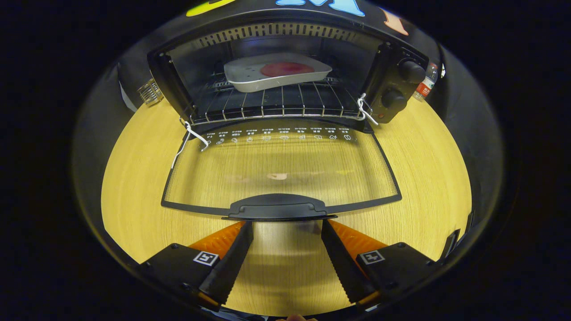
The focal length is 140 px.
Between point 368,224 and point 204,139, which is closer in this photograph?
point 368,224

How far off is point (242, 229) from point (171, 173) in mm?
156

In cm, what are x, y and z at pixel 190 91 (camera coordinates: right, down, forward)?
(-13.9, -11.5, 13.8)

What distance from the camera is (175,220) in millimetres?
130

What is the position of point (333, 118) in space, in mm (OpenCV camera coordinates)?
(60, -70, 183)

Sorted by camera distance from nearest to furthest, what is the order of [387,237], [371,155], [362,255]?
1. [362,255]
2. [387,237]
3. [371,155]

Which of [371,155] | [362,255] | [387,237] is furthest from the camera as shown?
[371,155]

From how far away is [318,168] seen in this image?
0.559ft

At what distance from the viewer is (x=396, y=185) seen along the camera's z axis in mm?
155

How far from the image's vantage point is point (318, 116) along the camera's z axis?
183 mm

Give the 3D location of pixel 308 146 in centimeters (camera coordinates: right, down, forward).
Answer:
(2.5, -2.4, 18.7)

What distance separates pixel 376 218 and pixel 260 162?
0.166m

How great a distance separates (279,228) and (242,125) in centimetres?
17.8

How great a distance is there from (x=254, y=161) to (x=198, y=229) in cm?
12.5

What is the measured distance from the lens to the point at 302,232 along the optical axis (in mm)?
138

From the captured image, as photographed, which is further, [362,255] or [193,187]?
[193,187]

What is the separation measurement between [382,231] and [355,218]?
0.157ft

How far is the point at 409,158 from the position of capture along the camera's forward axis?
0.592ft

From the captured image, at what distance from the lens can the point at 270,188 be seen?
6.21 inches

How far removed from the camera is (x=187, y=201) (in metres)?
0.144

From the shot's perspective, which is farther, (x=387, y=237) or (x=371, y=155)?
(x=371, y=155)

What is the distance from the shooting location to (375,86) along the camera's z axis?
0.460 ft

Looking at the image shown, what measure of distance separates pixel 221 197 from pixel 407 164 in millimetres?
275
